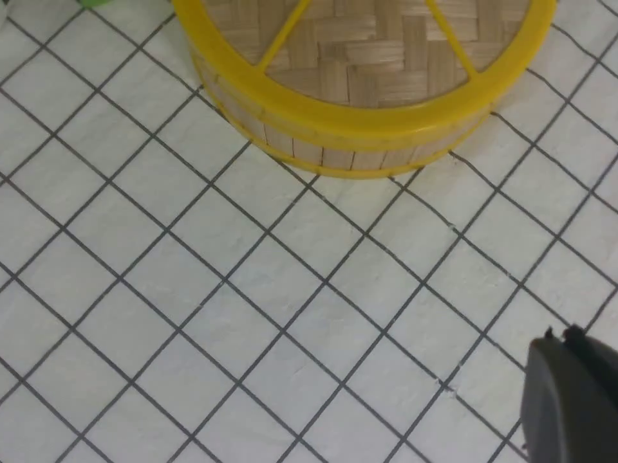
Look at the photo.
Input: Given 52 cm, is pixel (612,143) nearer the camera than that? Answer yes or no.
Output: yes
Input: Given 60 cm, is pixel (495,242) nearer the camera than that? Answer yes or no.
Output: yes
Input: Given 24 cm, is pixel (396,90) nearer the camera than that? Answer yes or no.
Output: no
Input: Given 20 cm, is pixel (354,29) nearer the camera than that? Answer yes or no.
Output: no
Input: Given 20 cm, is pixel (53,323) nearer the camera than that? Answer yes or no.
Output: no
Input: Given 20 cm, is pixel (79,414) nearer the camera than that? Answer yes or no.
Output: no
